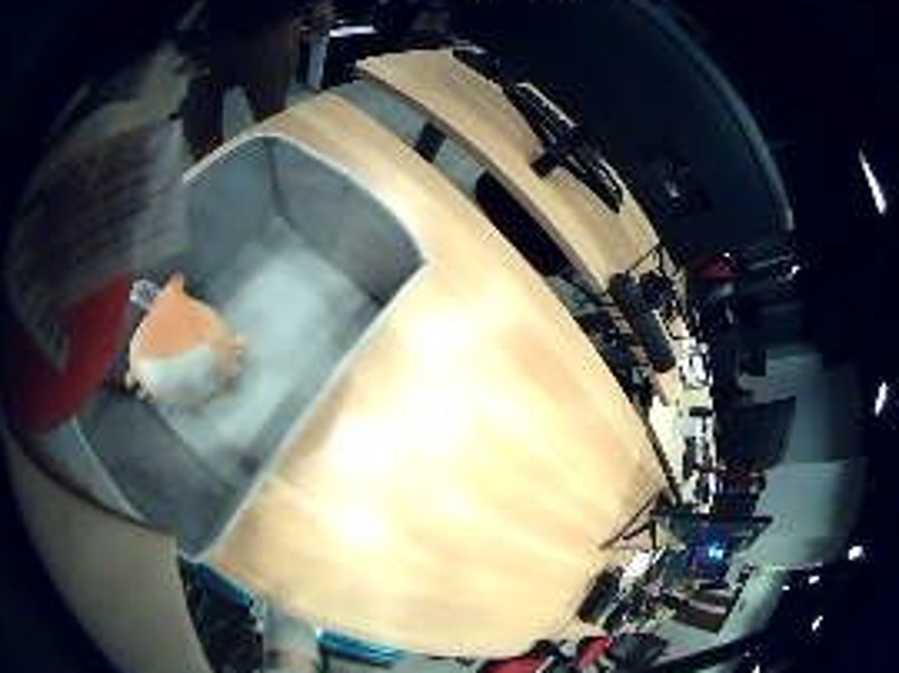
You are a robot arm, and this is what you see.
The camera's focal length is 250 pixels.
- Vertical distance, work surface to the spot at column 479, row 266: 0 millimeters
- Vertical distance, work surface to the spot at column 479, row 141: 67 millimeters
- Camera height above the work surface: 343 millimeters
